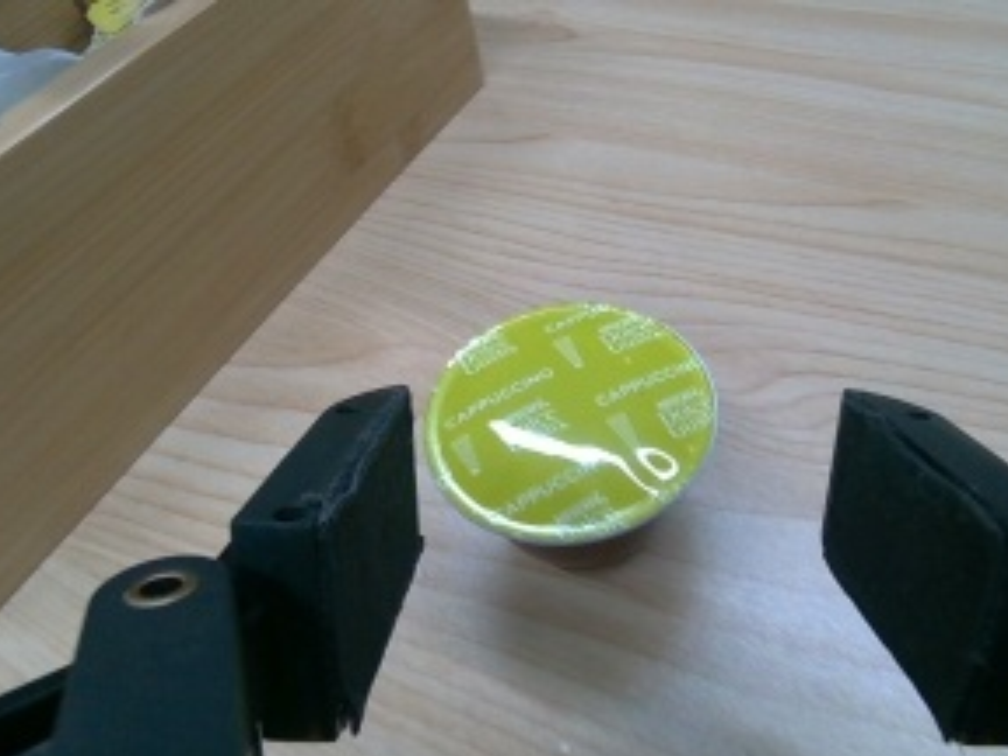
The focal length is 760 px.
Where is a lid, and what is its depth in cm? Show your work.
Location: (572, 421)
Endpoints: (428, 425), (715, 425)
Apparent size = 715 - 428 = 287 px
True size ≈ 5.2 cm
Distance = focal length · true size / apparent size = 760 · 5.2 / 287 = 13.8 cm
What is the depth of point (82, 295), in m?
0.17
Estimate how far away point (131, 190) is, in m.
0.17
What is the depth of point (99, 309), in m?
0.17
